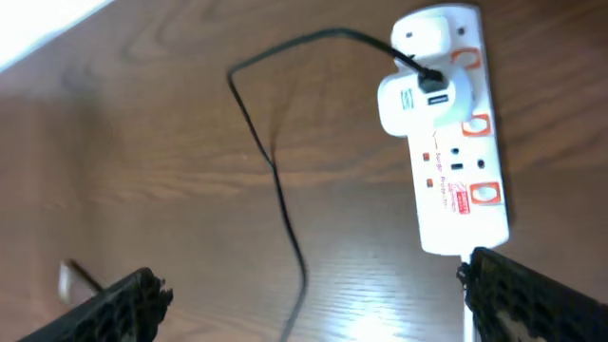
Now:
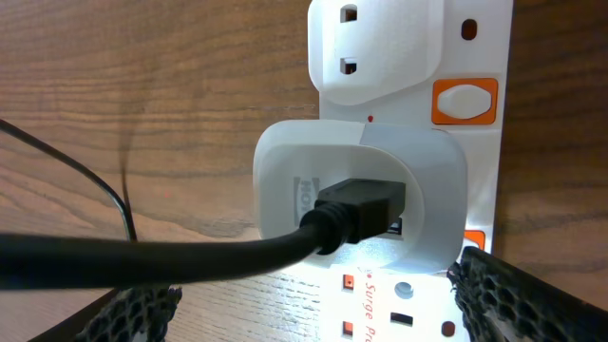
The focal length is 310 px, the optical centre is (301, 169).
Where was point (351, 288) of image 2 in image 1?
[428, 158]
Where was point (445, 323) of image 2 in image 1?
[478, 161]
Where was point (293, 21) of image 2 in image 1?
[375, 47]
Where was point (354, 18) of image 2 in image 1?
[411, 35]
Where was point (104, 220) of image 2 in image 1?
[259, 184]
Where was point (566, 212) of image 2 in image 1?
[529, 104]
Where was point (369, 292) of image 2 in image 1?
[438, 157]
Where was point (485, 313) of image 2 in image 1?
on the gripper
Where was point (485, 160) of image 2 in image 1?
[481, 81]
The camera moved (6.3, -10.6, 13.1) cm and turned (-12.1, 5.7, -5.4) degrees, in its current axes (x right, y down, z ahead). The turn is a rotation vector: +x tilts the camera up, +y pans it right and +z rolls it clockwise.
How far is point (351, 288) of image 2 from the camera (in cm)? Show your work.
In image 1: (428, 158)
Lens distortion: small
Corrected for the turn = (428, 158) rotated by (12.1, -5.7, 5.4) degrees = (400, 103)
Disparity in y = 103 − 288 = -185 px
Pixels from centre = 103 − 169 = -66 px
Depth = (focal length × move down − pixels from centre × move ahead) ÷ disparity = (310 × (-10.6) − (-66) × 13.1) ÷ (-185) = (-3286 − (-864.6)) ÷ (-185) = -2421.4 ÷ (-185) = 13.1 cm
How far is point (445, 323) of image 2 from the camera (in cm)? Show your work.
In image 1: (478, 161)
Lens distortion: small
Corrected for the turn = (478, 161) rotated by (12.1, -5.7, 5.4) degrees = (445, 111)
Disparity in y = 111 − 323 = -212 px
Pixels from centre = 111 − 169 = -58 px
Depth = (focal length × move down − pixels from centre × move ahead) ÷ disparity = (310 × (-10.6) − (-58) × 13.1) ÷ (-212) = (-3286 − (-759.8)) ÷ (-212) = -2526.2 ÷ (-212) = 11.9 cm
